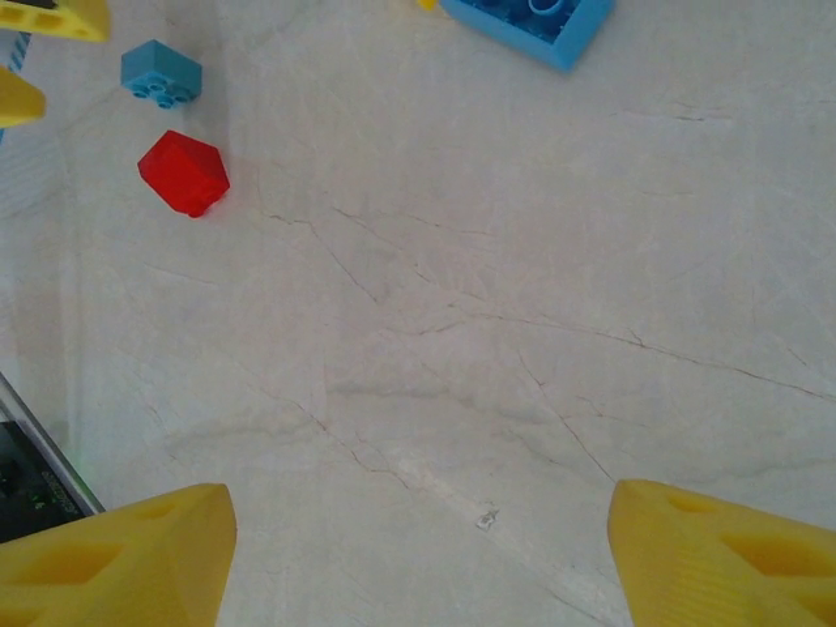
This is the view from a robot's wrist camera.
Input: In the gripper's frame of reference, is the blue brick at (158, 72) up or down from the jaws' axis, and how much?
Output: Up 2.7 inches.
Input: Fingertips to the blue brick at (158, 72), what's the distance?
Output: 11.6 inches.
